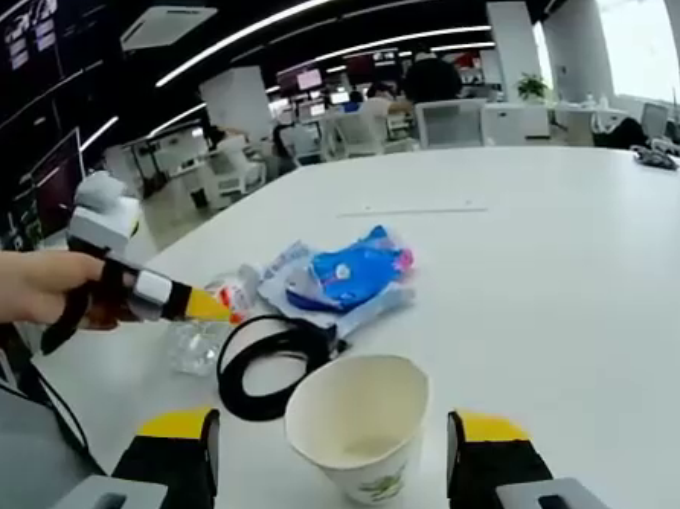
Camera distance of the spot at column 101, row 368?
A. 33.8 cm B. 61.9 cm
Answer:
A
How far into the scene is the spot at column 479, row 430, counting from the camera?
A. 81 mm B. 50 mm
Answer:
A
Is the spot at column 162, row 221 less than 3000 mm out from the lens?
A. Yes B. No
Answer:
B
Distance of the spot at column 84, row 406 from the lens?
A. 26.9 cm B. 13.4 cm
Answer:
A
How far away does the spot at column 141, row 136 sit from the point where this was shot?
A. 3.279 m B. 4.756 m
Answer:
B
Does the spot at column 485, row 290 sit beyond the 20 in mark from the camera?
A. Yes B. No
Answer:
B
